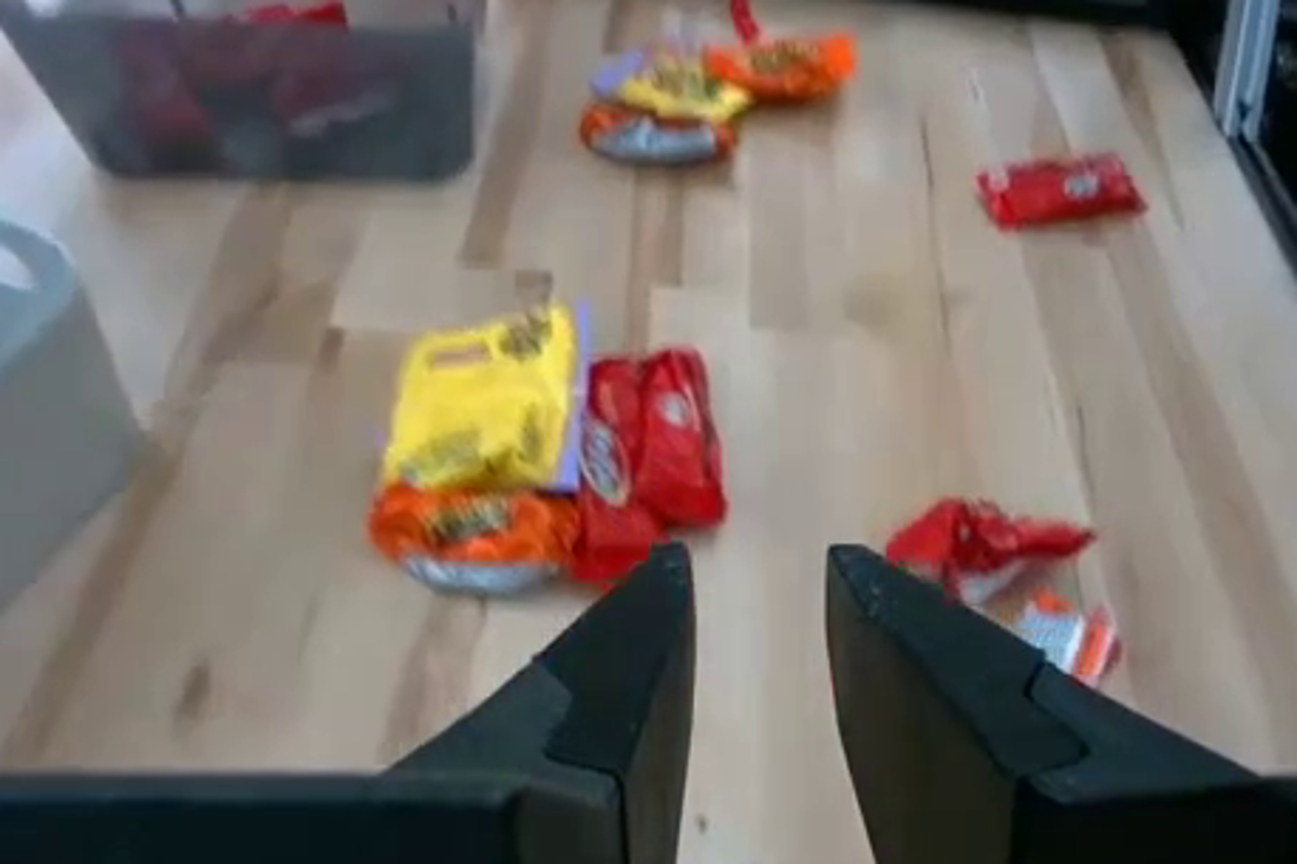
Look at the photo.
Query: Jaw opening for the orange-wrapped candy at (x=485, y=542)?
Result: About 0.033 m.
Query: So how far is the red candy at (x=1046, y=191) from the grey bin at (x=196, y=92)?
Result: About 0.395 m.
Query: How long is the orange-wrapped candy at (x=485, y=542)?
Result: About 0.069 m.
